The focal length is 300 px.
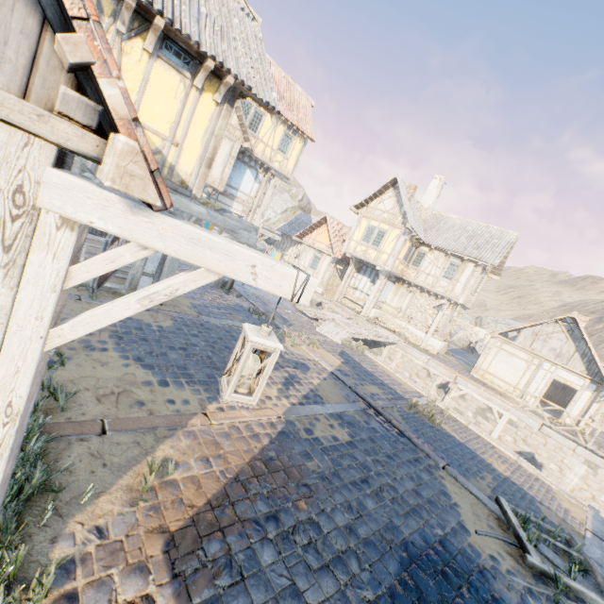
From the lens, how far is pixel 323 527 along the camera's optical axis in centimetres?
380

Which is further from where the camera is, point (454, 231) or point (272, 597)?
point (454, 231)

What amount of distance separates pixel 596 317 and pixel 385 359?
7675 cm

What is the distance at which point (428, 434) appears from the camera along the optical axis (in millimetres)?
8000

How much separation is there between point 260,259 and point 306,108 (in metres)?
24.1

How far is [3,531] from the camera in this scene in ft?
7.66

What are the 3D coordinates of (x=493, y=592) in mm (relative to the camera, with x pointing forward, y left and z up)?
(4000, -2531, -3844)

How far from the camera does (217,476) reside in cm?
383

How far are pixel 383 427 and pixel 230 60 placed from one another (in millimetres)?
9286

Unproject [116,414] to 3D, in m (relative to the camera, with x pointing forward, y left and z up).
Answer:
(4.05, 2.49, -1.51)

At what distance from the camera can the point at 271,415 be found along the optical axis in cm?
559

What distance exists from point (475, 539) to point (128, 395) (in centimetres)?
587

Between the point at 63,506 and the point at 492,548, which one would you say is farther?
the point at 492,548

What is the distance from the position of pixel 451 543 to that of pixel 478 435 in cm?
618

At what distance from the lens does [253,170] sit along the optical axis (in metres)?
20.4

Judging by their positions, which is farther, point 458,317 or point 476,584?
point 458,317

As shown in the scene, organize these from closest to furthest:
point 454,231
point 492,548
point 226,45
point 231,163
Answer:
point 492,548
point 226,45
point 231,163
point 454,231

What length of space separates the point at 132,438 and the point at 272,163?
20.0 meters

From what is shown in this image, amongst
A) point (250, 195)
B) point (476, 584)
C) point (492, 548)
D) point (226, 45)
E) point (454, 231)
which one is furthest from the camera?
point (454, 231)

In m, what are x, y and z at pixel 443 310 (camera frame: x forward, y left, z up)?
(21.33, -9.96, -0.57)

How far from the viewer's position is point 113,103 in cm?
129

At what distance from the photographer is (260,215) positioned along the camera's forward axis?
21.9 metres

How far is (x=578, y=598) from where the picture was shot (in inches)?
180
